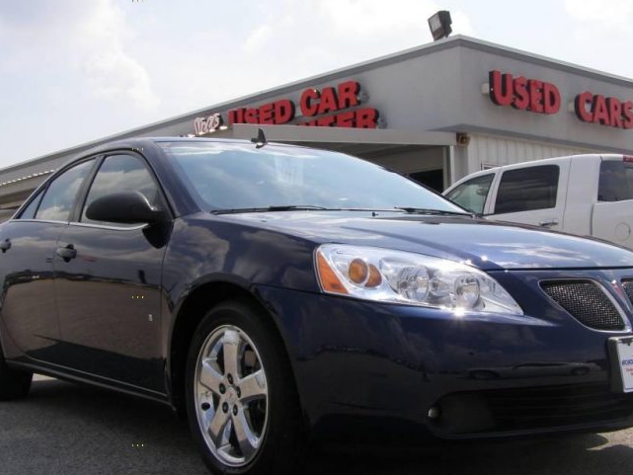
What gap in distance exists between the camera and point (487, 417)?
3028 millimetres

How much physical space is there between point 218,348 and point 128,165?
1475 mm

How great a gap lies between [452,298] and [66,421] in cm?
279

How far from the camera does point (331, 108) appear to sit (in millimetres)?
20154

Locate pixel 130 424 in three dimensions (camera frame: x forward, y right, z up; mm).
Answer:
(4829, -1007, -1012)

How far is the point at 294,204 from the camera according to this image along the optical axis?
4.15 meters

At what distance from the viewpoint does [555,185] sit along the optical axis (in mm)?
8940

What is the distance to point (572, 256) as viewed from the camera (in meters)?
3.44

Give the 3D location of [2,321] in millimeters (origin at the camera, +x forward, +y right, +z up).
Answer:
(5544, -1948, -521)

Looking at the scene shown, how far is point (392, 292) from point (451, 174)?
1520cm

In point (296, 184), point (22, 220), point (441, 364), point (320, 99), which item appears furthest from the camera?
point (320, 99)

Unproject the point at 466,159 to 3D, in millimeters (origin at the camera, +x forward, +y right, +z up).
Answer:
(18036, 3048, 1584)

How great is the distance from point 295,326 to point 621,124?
2072 cm

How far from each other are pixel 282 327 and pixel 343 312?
266 mm

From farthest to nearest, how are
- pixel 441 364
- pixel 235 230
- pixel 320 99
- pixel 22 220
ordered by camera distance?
pixel 320 99 → pixel 22 220 → pixel 235 230 → pixel 441 364

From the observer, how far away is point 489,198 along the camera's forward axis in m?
9.34

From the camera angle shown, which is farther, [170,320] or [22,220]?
[22,220]

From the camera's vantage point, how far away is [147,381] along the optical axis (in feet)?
13.2

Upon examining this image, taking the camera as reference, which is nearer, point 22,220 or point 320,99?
point 22,220

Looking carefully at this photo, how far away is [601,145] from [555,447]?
19.1 meters

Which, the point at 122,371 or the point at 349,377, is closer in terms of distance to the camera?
the point at 349,377

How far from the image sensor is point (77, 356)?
15.2 ft

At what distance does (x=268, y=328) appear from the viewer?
3.32 meters
